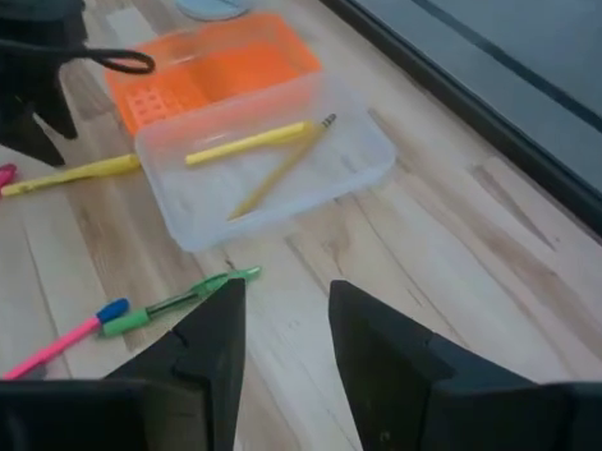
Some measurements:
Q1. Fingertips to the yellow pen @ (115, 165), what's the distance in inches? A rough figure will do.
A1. 13

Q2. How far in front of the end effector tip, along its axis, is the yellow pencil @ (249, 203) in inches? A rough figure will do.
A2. 11

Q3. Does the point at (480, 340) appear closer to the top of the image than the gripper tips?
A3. no

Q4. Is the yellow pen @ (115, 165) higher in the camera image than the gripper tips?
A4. yes

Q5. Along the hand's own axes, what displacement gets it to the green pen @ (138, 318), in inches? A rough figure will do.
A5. left 4, down 5, forward 7

